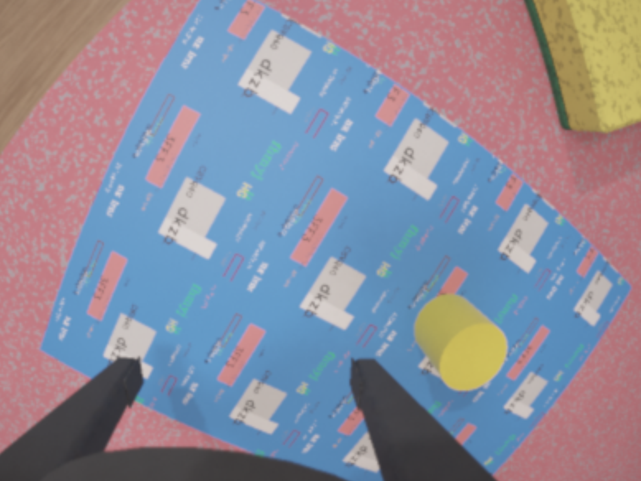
In gripper coordinates, the offset from the fingertips to the book at column 315, row 251 is 24 mm to the right, 32 mm up and 25 mm forward.
Along its own axes, the gripper should go toward the cap at column 460, row 341 by 69 mm to the right and 8 mm up.
The side of the gripper that the sponge at column 622, row 33 is on is the right.
The left/right displacement of the surface at column 219, row 351 relative to the tool tip is 11 mm to the left.
